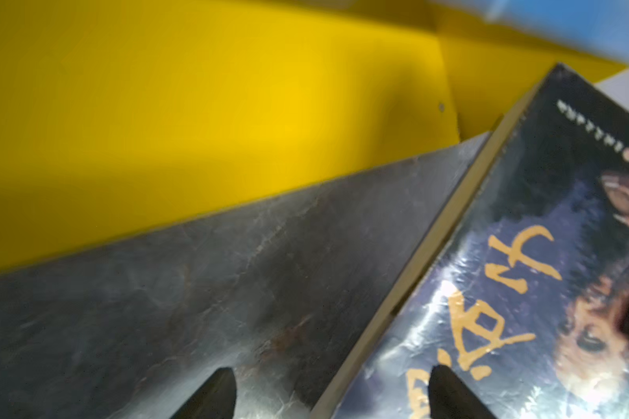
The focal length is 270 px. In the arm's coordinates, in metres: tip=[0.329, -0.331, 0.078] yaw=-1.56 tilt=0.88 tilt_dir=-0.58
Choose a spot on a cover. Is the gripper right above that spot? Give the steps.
Cover: at (576, 236)
Going straight down, the gripper lands at: (261, 356)
Gap right in the image ≈ 0.104 m
Gap up in the image ≈ 0.054 m
Image right, in the arm's axes = (cos(yaw), sin(yaw)) = (cos(-1.56), sin(-1.56)) = (0.011, -1.000)
Image up, in the arm's axes = (-sin(yaw), cos(yaw)) = (1.000, 0.011)
Move = gap right × image right + gap up × image up = 0.104 × (0.011, -1.000) + 0.054 × (1.000, 0.011) = (0.055, -0.103) m
Goal = tip + move = (0.329, -0.331) + (0.055, -0.103) = (0.384, -0.434) m
Distance to move = √(0.055² + (-0.103)²) = 0.117 m
Lined up (within 0.02 m)? 0.117 ≥ 0.02, so no
